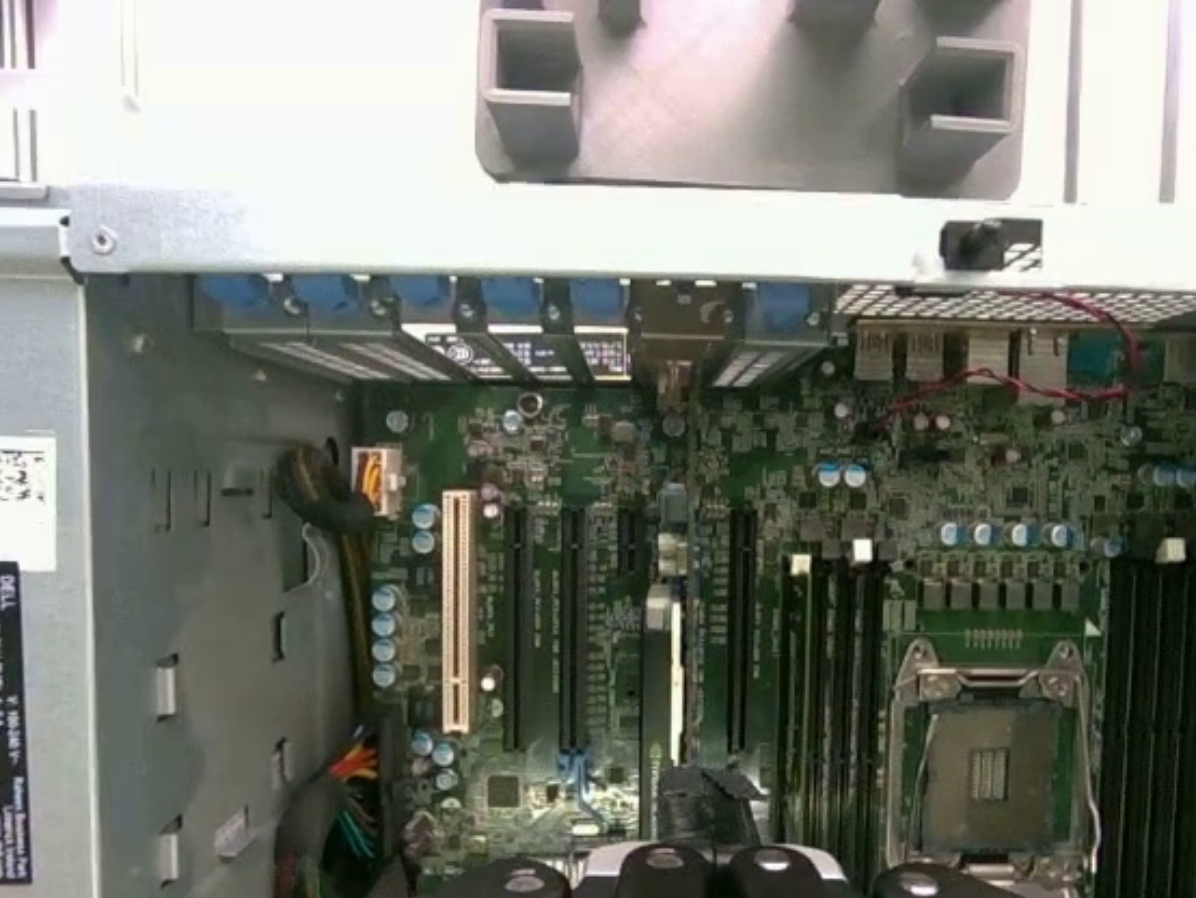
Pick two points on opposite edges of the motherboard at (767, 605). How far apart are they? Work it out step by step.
Real size ≈ 27.4 cm
Edge pixels: (373, 598), (1115, 613)
Size in pixels = √((1115 − 373)² + (613 − 598)²) = 742 px
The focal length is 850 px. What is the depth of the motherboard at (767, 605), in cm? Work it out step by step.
Depth = focal length × real size / size in pixels = 850 × 27.4 / 742 = 31.4 cm
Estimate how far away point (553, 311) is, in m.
0.198
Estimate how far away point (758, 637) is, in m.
0.313
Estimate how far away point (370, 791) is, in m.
0.289
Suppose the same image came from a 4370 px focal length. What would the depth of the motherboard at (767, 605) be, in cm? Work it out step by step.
Depth = focal length × real size / size in pixels = 4370 × 27.4 / 742 = 161.4 cm
